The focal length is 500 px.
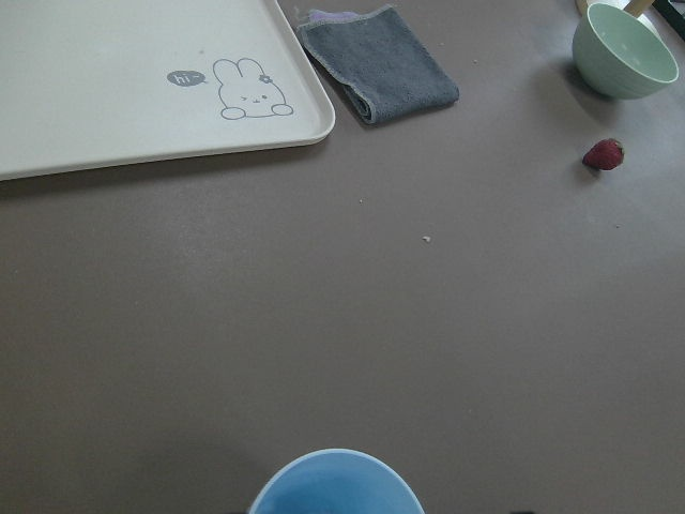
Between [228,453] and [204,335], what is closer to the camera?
[228,453]

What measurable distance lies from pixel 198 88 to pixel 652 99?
59.5 cm

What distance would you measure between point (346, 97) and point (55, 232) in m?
0.257

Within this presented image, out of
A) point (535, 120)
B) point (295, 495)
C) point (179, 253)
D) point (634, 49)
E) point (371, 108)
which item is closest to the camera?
point (295, 495)

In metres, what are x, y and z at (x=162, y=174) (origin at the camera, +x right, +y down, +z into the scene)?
(-0.119, -0.057, 0.329)

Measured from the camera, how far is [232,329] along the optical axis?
0.967 ft

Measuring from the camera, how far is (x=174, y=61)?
1.249 feet

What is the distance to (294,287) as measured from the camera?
32.3 cm

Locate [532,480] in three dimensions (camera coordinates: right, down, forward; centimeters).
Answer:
(12.1, 14.1, 31.7)

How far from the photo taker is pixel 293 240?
341mm

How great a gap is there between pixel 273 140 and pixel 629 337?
33.1 centimetres

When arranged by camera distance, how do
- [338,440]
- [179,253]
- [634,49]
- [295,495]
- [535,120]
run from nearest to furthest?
[295,495] < [338,440] < [179,253] < [535,120] < [634,49]

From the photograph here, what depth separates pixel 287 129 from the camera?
387 millimetres

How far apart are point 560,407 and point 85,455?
0.301 metres

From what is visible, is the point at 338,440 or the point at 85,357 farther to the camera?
the point at 338,440

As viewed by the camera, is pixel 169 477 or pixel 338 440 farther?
pixel 338 440

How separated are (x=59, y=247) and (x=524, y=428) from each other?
0.311 m

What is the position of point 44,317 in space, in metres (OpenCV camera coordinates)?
(-0.157, 0.030, 0.261)

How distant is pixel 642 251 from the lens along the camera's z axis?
1.578 ft

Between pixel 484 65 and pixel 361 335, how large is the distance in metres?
0.370

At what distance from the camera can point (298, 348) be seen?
0.995ft

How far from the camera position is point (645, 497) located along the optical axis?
1.121 feet

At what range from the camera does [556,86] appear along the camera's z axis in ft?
1.894
